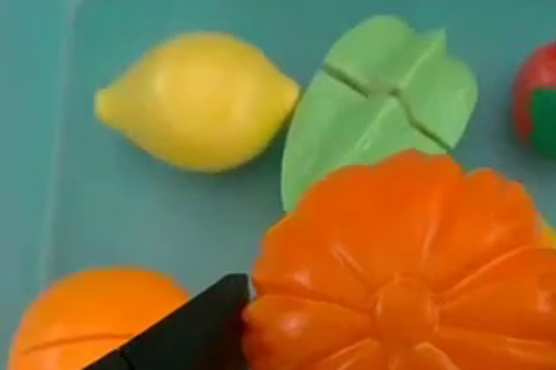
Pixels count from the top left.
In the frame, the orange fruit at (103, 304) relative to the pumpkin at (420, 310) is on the left.
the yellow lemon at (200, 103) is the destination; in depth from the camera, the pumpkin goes farther
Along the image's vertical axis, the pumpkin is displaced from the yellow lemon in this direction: down.
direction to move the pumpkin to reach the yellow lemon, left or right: left
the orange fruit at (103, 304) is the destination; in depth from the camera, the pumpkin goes farther
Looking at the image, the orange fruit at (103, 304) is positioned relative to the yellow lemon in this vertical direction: down.
